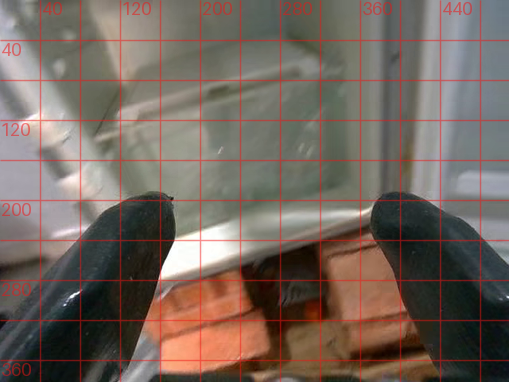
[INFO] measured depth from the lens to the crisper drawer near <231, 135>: 513 mm
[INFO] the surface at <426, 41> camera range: 304 mm
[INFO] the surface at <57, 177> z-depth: 390 mm
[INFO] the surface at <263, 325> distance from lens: 622 mm
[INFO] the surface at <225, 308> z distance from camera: 628 mm
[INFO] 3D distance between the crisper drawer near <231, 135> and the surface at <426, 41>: 295 mm
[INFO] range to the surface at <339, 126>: 543 mm
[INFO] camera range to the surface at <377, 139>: 471 mm
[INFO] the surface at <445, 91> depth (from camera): 296 mm
